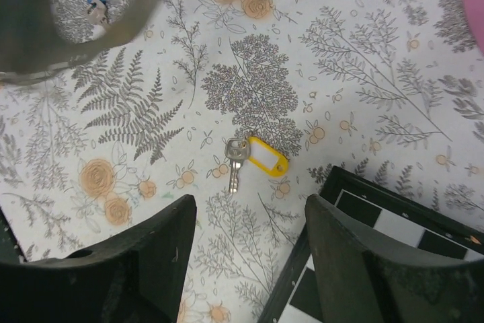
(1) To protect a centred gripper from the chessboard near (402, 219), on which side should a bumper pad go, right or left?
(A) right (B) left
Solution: A
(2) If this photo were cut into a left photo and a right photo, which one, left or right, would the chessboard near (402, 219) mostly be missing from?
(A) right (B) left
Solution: B
